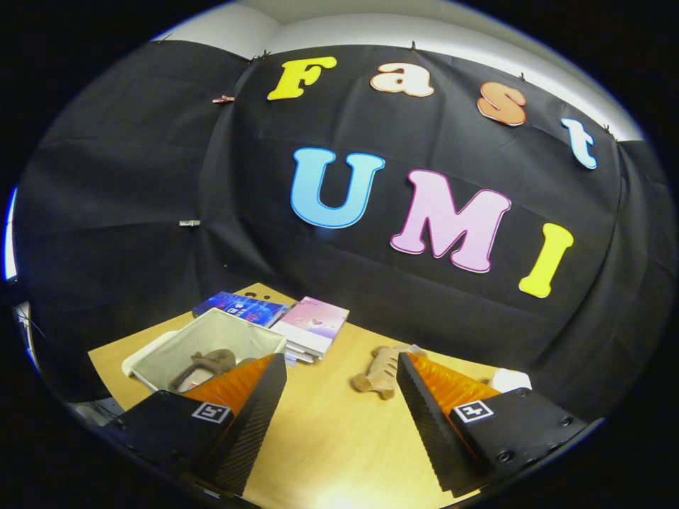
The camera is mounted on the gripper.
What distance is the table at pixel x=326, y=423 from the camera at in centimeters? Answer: roughly 36.9 cm
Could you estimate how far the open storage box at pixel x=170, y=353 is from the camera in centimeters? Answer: roughly 32.5 cm
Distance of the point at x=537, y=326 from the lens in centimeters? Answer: roughly 60.6 cm
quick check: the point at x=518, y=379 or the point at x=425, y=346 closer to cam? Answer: the point at x=518, y=379
